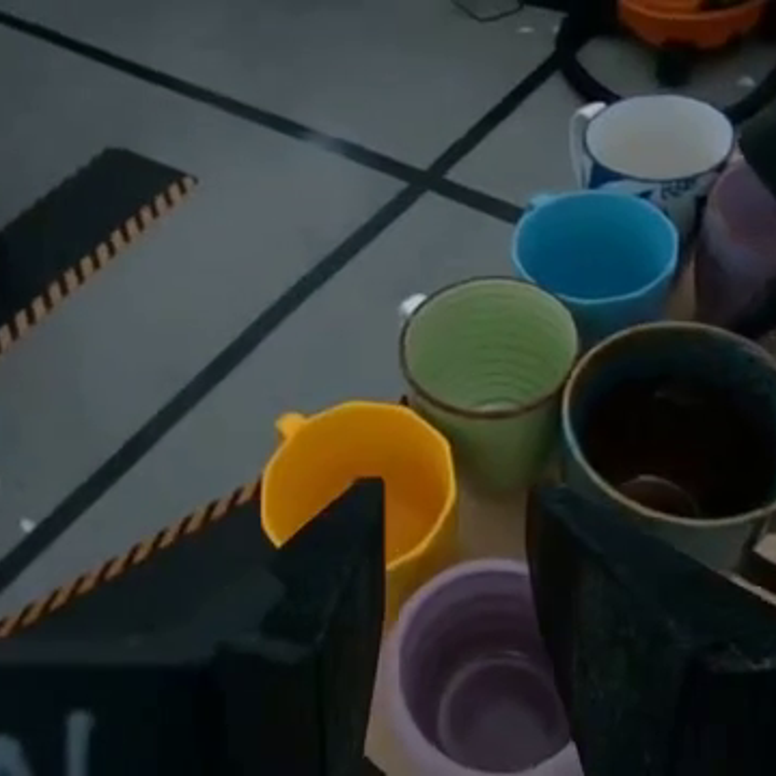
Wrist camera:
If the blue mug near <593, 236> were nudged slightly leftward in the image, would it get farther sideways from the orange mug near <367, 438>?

no

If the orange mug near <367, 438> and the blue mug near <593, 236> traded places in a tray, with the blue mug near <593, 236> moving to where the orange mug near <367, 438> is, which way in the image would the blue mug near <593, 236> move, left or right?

left

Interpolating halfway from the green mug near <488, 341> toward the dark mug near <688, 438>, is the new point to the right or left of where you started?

right

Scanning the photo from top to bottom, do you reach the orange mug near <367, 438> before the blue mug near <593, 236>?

no

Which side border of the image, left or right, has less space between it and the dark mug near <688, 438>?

right

